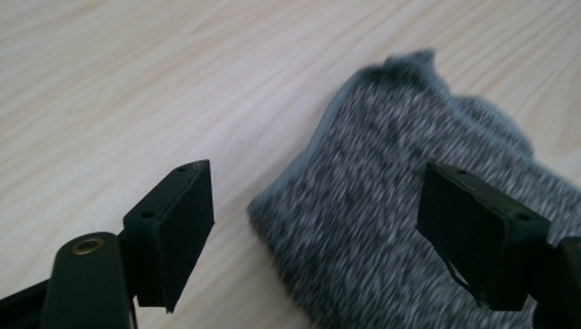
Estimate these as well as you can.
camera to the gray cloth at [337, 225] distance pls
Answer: 0.15 metres.
